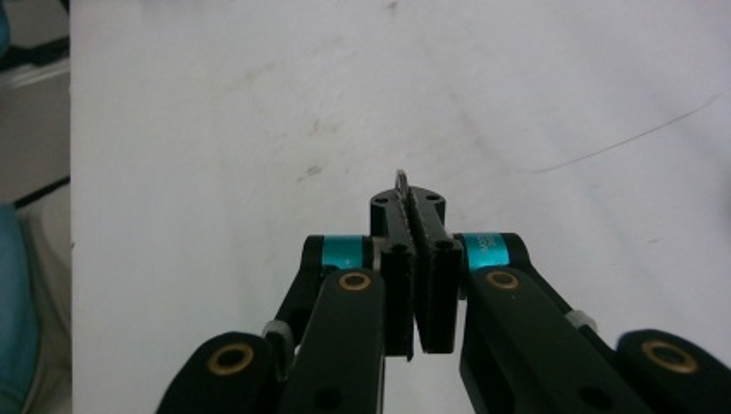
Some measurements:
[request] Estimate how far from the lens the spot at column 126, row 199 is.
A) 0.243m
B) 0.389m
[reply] A) 0.243m
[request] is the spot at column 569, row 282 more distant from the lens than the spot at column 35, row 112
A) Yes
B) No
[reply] B) No
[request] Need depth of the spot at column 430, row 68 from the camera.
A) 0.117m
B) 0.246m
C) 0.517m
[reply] B) 0.246m
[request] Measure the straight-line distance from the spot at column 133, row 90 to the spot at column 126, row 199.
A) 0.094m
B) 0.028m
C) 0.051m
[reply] A) 0.094m
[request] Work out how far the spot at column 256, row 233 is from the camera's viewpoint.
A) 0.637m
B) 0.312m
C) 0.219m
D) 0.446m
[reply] C) 0.219m
